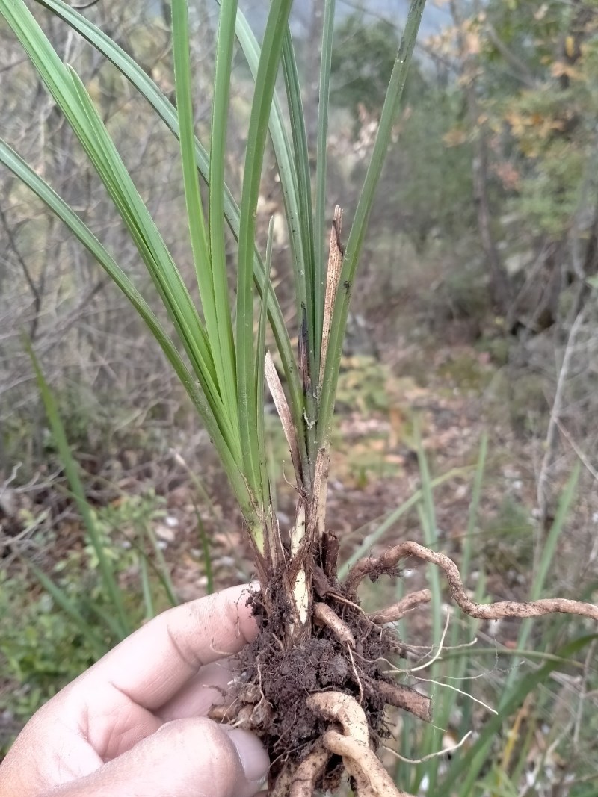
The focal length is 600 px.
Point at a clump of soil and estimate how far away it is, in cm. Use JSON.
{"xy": [308, 676], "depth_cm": 14.0}
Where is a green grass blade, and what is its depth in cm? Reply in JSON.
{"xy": [290, 217], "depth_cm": 13.4}
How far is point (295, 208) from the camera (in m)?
0.134
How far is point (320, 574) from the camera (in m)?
0.150
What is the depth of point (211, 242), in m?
0.122
